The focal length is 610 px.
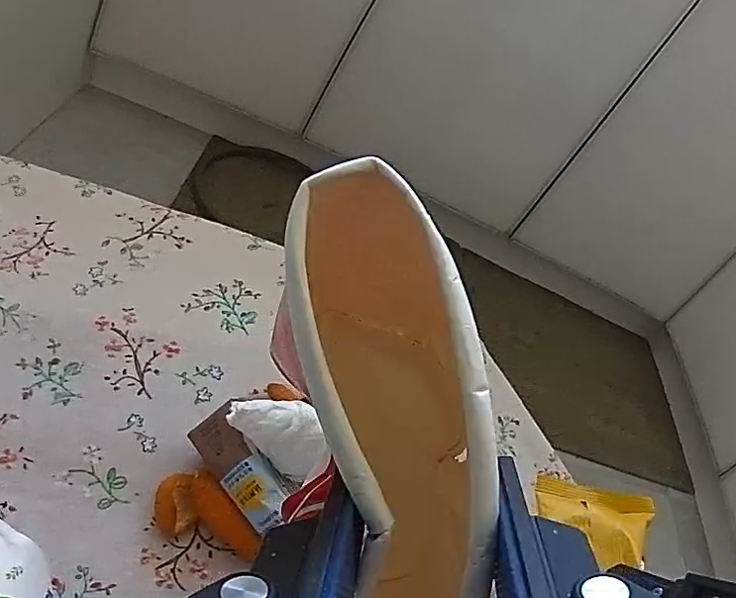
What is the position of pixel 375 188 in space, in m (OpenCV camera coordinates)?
(0.001, -0.022, 0.120)

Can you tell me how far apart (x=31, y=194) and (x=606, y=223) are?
920 mm

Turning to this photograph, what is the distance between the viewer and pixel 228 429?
0.282 meters

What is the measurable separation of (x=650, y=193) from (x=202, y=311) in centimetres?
85.7

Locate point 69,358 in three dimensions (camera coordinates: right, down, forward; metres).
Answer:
(-0.170, 0.032, 0.318)

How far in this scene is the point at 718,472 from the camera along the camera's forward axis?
0.873 metres

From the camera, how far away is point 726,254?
1.030 metres

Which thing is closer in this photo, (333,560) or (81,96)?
(333,560)

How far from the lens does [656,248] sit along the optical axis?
1041 millimetres

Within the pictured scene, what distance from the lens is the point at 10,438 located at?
0.890ft

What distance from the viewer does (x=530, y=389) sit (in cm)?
94.1

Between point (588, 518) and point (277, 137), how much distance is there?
2.760 ft

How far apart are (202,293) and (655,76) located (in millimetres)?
786

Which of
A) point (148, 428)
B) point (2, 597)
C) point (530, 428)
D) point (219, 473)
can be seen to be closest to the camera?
point (2, 597)

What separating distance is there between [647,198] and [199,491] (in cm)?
93.6

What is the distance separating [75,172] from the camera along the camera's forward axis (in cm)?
81.5

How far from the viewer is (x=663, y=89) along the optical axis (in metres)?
0.843

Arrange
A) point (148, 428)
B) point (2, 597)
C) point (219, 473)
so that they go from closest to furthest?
point (2, 597) < point (219, 473) < point (148, 428)

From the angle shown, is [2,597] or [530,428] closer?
[2,597]

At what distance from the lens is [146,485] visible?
0.294 metres

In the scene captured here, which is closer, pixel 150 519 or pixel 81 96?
pixel 150 519

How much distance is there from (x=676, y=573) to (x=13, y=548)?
916mm

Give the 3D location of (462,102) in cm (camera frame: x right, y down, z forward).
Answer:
(14.1, -30.5, 90.5)
